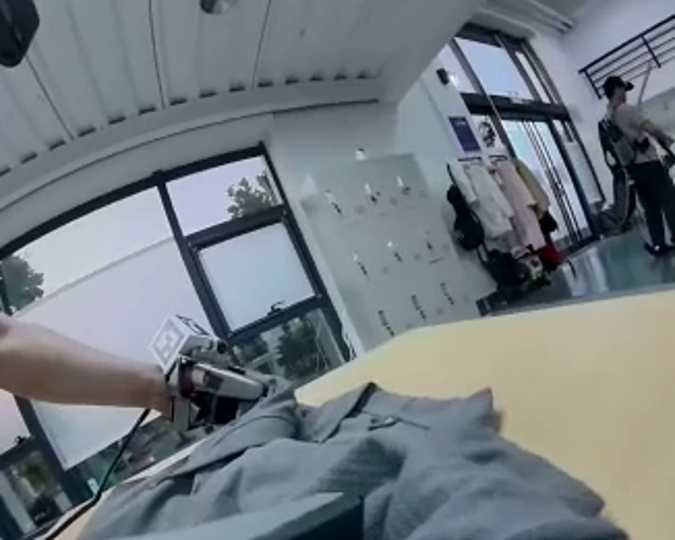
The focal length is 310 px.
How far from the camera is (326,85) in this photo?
9.461 ft

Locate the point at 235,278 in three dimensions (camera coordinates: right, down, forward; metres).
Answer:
(-0.846, 0.051, 2.603)

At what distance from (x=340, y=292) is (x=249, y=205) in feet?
3.769

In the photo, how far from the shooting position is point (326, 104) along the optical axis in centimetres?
295.1

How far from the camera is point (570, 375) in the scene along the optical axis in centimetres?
21.4

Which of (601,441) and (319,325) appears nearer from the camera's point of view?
(601,441)

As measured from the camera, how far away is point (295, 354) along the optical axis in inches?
102.78

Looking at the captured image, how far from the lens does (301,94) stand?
277.3 centimetres

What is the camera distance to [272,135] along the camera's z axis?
2.759 metres

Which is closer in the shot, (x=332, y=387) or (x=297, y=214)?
(x=332, y=387)

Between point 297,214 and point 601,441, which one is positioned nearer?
point 601,441

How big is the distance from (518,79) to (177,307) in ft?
20.596

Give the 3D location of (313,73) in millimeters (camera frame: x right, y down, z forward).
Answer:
(-254, -1784, 2760)

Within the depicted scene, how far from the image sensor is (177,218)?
2.564m

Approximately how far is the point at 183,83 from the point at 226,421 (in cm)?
265.1

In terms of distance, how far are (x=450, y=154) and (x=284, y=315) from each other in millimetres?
2432

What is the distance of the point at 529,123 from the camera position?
4.542 metres

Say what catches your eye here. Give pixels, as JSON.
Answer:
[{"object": "cloth", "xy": [442, 520]}]
